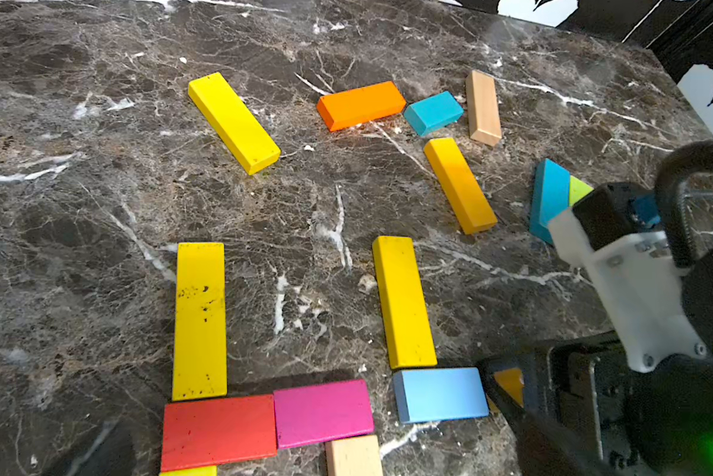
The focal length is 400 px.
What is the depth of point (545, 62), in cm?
55.5
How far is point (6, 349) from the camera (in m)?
0.22
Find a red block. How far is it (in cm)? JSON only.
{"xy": [216, 431], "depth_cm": 21.7}
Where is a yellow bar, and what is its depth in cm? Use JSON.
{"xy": [256, 151], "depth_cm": 31.5}
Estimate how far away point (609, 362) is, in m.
0.20
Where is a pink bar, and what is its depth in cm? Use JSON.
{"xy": [327, 412], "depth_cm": 23.8}
